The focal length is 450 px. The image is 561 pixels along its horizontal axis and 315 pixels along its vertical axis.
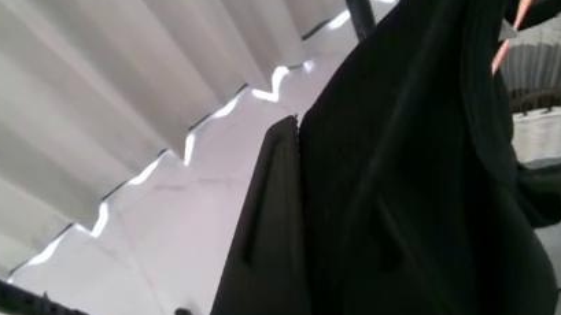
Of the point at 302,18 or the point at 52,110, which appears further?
the point at 302,18

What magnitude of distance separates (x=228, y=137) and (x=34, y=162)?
2.100 ft

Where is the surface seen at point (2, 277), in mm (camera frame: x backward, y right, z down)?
(-1559, -996, 431)

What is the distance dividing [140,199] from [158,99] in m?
0.376

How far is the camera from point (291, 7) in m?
1.570

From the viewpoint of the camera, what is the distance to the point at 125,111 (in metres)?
1.430

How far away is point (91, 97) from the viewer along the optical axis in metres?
1.352

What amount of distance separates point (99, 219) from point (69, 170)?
0.226 metres

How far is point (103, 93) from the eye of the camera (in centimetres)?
136.3

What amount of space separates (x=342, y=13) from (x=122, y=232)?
1162 millimetres

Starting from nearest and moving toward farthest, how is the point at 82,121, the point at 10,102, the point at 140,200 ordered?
the point at 10,102
the point at 82,121
the point at 140,200

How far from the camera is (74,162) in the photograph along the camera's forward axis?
1.470 meters

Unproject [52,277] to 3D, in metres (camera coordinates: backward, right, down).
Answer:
(-1.536, -0.797, 0.422)

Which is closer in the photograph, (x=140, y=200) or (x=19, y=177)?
(x=19, y=177)

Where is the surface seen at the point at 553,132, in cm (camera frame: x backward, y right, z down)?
(-77.8, 47.3, -4.4)

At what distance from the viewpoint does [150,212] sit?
1.549 meters

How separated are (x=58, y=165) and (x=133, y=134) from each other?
10.30 inches

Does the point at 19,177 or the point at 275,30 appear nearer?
the point at 19,177

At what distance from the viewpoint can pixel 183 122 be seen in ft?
5.269

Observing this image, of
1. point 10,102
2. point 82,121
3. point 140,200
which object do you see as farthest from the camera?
point 140,200

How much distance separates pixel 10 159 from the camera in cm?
132.0

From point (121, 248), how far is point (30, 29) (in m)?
0.760

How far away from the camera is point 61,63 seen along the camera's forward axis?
1235 millimetres
